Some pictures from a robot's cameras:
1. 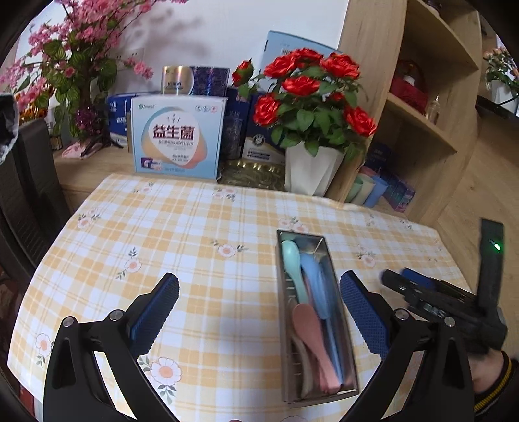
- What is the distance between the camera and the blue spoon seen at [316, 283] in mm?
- Approx. 308 millimetres.
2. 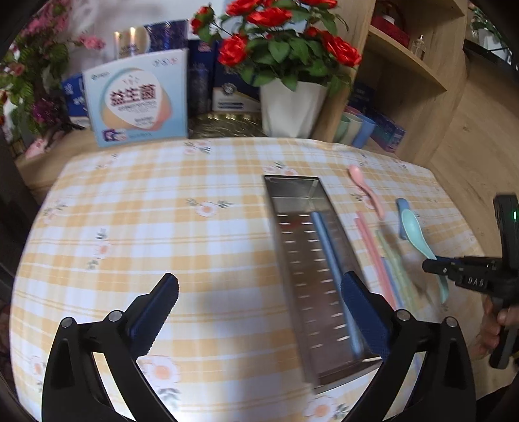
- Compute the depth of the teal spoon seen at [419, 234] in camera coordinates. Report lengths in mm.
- Approx. 218 millimetres.
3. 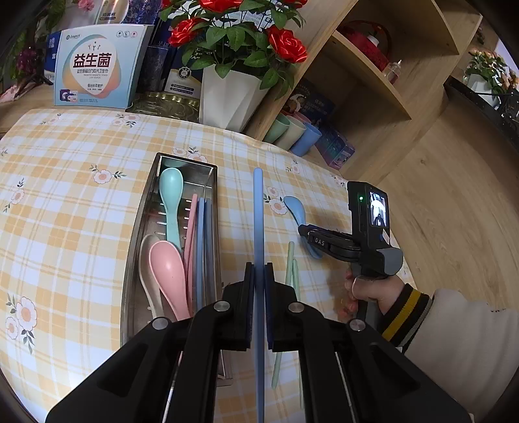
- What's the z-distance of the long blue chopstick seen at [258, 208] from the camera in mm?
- Approx. 138 millimetres.
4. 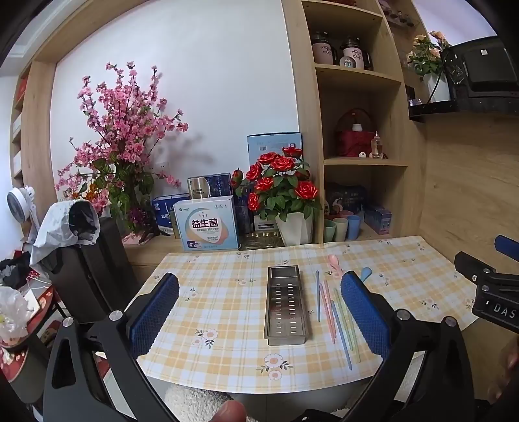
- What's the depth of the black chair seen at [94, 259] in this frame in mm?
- Approx. 582 millimetres.
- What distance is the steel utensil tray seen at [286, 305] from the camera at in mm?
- Approx. 480 millimetres.
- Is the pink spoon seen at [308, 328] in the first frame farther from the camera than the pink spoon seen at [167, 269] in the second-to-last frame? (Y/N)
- Y.
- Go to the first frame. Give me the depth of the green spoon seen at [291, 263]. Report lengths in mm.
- Approx. 336 millimetres.
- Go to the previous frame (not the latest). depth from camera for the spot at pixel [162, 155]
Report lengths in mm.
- Approx. 258 millimetres.
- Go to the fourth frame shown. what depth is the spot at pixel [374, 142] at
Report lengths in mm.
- Approx. 732 millimetres.
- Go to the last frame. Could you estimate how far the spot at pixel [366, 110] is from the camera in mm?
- Approx. 885 millimetres.
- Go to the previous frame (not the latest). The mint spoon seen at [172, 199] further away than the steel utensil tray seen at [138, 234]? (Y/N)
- Y.
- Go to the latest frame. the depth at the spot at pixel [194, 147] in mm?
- Approx. 1046 millimetres.
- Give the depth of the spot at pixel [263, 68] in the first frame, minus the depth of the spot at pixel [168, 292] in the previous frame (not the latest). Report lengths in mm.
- 362 millimetres.
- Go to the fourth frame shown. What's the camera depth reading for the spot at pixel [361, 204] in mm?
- Approx. 1021 millimetres.
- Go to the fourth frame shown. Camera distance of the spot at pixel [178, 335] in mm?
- Approx. 415 millimetres.
